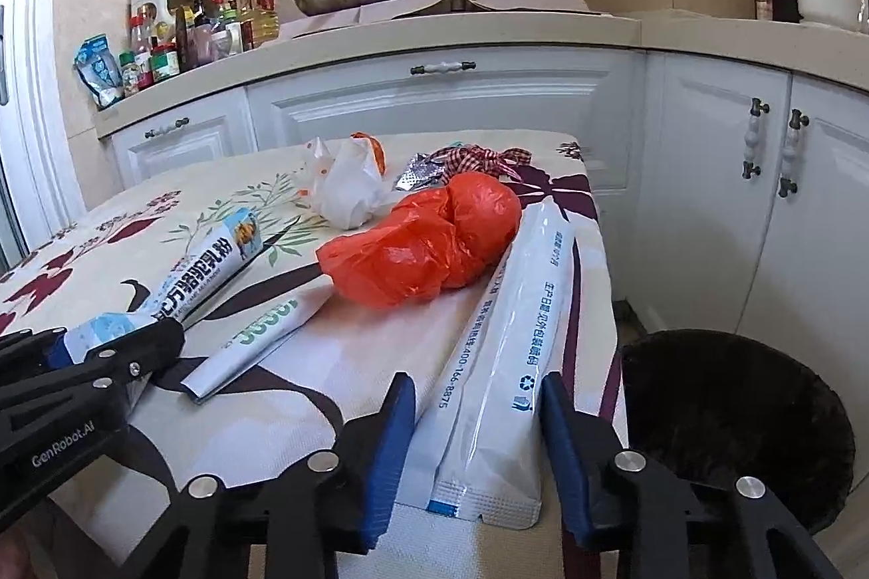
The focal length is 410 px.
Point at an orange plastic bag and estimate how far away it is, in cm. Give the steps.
Position in the image: (438, 239)
Opposite edges: (337, 290), (518, 200)
Size in pixels = √((518 − 337)² + (290 − 200)²) = 202 px
True size ≈ 8.9 cm
Distance = focal length × true size ÷ size in pixels = 410 × 8.9 ÷ 202 = 18.1 cm
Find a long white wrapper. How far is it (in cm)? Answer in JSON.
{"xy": [490, 467], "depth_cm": 10.5}
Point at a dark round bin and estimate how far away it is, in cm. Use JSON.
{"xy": [719, 407], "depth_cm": 40.1}
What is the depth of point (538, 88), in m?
0.725
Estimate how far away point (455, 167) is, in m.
0.281
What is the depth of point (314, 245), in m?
0.240
